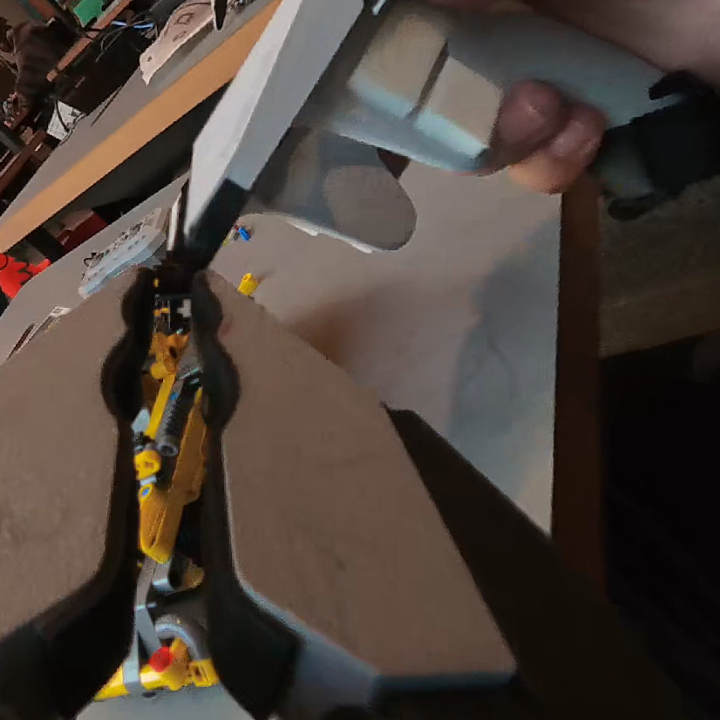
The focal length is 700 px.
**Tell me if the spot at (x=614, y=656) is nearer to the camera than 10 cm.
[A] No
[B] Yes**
B

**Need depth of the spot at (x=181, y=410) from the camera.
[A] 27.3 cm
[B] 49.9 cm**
A

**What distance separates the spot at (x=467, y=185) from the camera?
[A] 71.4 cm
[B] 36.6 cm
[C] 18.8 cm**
B

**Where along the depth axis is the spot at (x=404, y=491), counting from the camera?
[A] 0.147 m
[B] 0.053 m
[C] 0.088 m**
C

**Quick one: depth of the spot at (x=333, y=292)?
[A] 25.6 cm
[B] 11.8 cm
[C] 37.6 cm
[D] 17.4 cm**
C

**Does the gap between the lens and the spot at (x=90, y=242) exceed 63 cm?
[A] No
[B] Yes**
B

